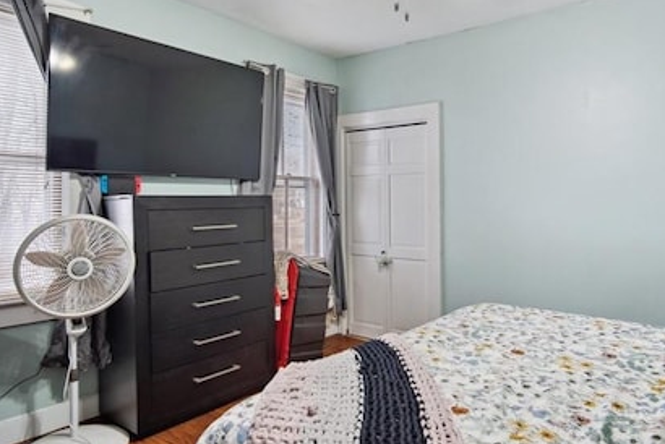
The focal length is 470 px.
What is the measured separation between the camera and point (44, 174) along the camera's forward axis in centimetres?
253

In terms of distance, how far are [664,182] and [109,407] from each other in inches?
133

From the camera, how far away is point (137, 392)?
95.8 inches

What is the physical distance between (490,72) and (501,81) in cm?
12

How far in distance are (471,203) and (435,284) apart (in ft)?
2.27

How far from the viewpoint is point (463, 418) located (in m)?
1.21

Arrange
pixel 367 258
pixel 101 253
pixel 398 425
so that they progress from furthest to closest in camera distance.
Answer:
pixel 367 258, pixel 101 253, pixel 398 425

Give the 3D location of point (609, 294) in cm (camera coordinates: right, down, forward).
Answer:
(173, 45, 278)

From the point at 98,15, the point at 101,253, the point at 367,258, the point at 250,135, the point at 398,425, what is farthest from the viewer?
the point at 367,258

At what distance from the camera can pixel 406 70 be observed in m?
3.70

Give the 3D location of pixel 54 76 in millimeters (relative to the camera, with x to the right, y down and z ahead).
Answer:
(-1332, -706, 2368)

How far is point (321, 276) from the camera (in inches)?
131

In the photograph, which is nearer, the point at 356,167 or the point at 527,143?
the point at 527,143

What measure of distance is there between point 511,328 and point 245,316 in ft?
5.19

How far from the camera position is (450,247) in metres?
3.52

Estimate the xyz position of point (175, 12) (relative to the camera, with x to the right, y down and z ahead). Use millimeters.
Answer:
(-972, -1327, 3003)

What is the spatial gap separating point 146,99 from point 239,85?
0.68 m

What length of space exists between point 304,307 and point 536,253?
5.38ft

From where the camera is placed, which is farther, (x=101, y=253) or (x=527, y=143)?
(x=527, y=143)

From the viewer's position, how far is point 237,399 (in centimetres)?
287

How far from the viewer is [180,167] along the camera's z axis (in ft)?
9.59

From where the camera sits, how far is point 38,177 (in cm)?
251

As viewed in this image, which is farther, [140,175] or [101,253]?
[140,175]
